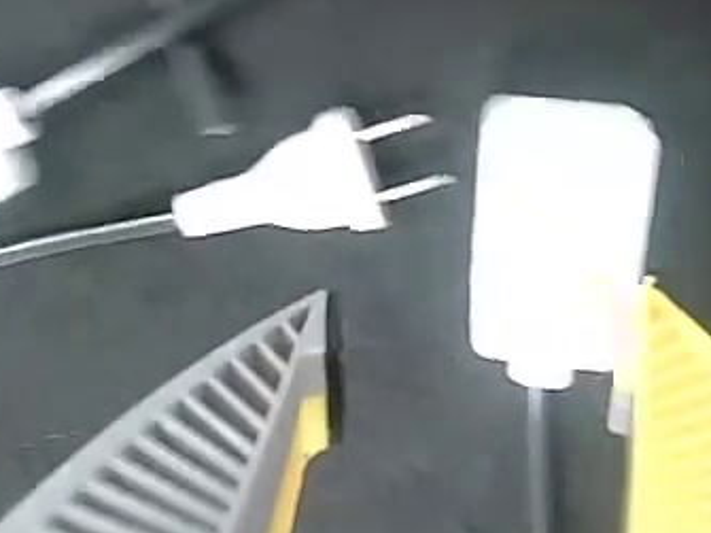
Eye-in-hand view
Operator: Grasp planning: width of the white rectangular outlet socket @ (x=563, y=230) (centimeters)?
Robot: 3.2 centimeters
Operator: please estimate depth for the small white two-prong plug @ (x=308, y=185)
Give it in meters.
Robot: 0.186 meters
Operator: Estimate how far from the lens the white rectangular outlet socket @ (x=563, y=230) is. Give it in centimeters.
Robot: 17.4 centimeters
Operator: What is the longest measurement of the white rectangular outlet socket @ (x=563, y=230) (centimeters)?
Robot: 5.8 centimeters
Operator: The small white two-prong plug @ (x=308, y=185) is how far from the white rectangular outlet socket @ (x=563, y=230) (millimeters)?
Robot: 49 millimeters
